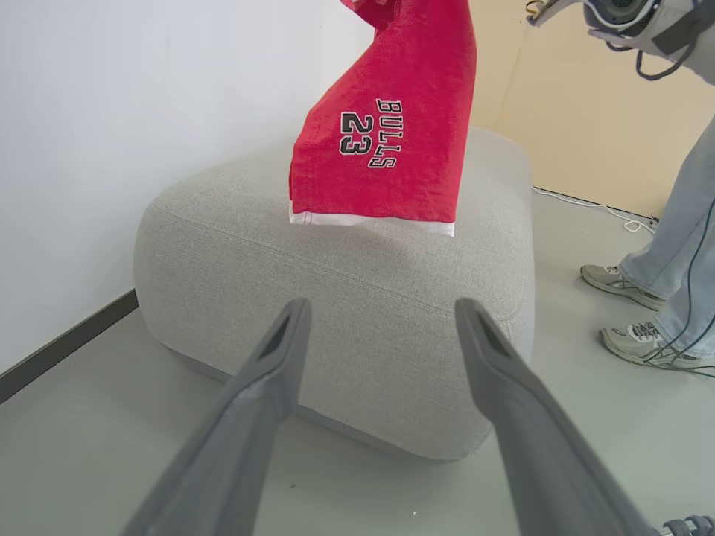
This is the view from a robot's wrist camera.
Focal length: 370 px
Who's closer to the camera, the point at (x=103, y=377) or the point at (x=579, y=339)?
the point at (x=103, y=377)
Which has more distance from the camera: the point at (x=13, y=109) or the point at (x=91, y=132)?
the point at (x=91, y=132)
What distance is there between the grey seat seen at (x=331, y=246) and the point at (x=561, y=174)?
174.1 cm
